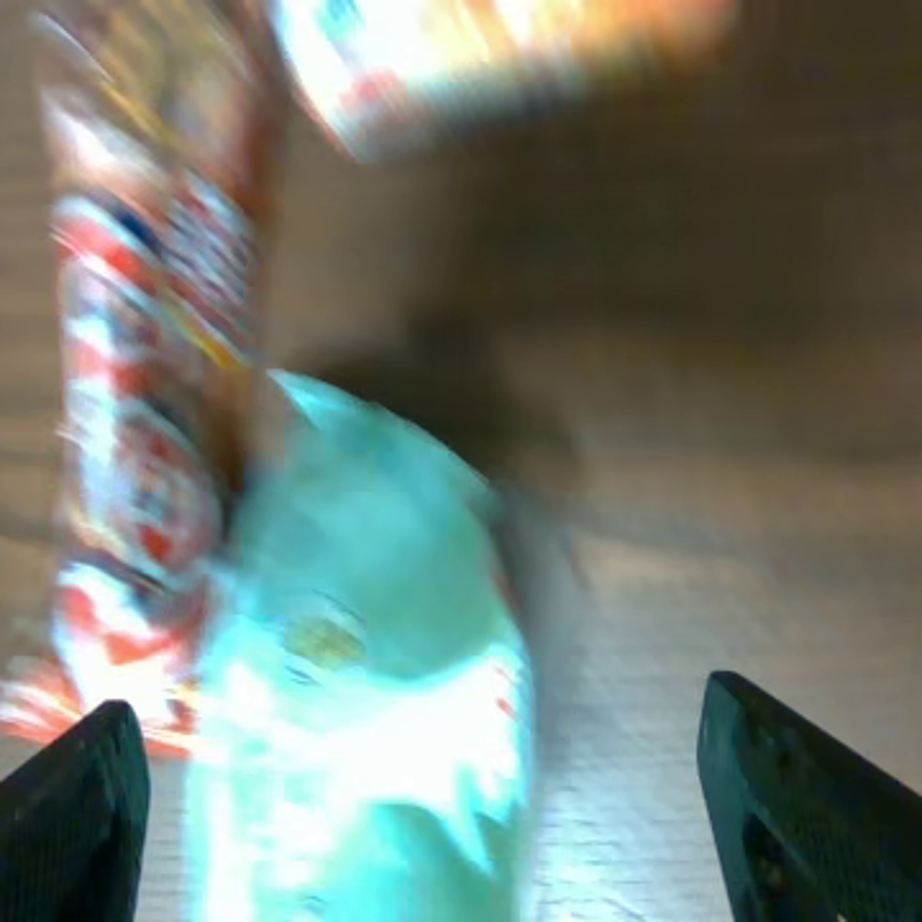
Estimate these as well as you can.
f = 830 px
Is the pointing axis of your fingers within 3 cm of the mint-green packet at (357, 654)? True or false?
True
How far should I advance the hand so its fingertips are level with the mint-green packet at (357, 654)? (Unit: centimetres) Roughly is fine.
About 4 cm
